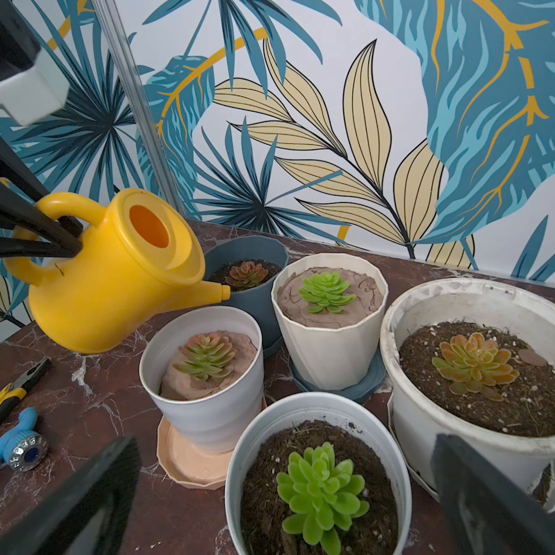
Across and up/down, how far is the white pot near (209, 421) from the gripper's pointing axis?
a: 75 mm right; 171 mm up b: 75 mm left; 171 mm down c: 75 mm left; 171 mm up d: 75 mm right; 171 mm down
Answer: b
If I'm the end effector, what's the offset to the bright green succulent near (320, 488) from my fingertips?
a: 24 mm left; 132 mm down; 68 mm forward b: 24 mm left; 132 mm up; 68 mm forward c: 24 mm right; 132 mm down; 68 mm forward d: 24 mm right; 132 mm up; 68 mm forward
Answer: c
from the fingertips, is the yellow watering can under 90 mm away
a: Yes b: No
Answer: b
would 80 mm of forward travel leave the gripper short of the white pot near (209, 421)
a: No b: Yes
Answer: b
